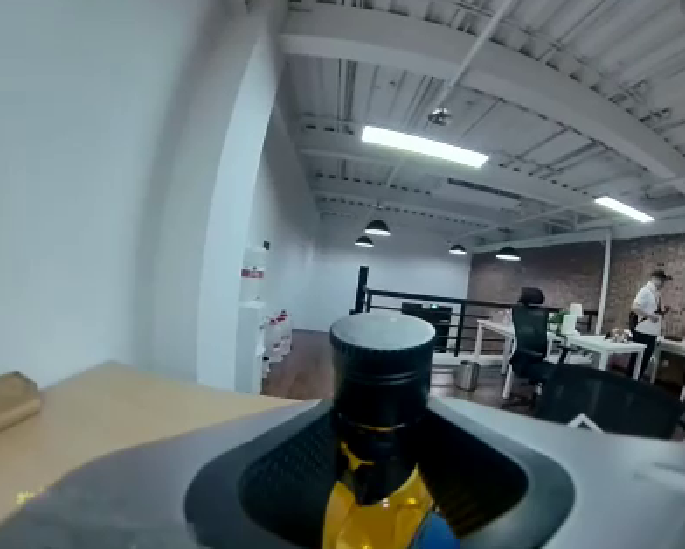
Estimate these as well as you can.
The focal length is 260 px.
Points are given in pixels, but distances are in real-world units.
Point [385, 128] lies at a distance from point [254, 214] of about 1.407 meters.
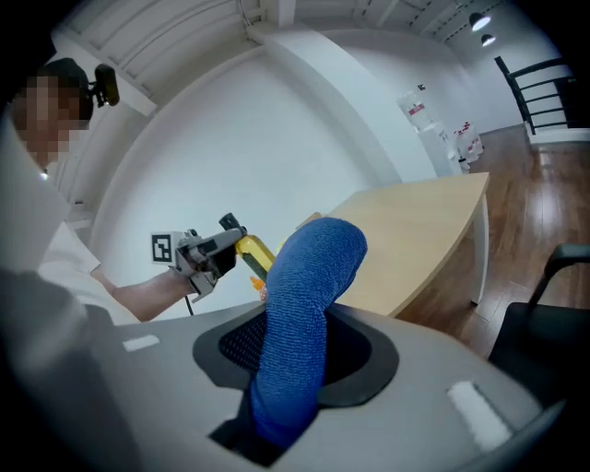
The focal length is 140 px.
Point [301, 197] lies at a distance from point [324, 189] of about 0.204 meters.
